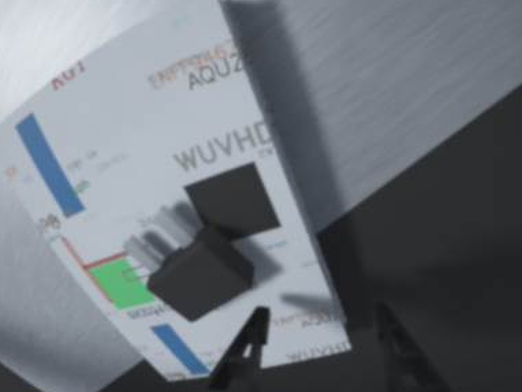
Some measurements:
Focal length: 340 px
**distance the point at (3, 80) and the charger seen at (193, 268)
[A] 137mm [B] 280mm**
A

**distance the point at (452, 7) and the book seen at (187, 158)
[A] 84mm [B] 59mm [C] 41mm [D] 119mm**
D

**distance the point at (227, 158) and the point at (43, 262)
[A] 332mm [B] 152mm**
B

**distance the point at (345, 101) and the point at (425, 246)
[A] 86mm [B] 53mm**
A

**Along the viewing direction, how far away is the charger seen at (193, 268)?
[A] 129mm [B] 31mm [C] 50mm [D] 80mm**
A

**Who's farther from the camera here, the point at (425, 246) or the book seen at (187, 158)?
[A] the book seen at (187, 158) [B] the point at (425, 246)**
B

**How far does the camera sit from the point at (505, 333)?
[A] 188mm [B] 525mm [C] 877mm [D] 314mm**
A

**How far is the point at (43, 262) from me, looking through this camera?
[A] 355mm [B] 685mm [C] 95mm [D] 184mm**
D

